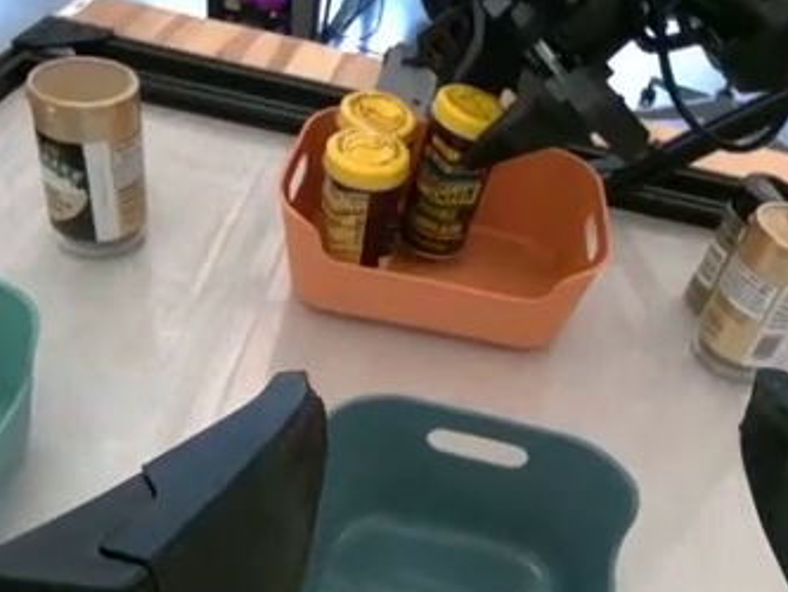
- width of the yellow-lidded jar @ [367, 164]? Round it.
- About 4 centimeters
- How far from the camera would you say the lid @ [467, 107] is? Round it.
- About 48 centimeters
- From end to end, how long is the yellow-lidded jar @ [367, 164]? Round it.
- About 8 centimeters
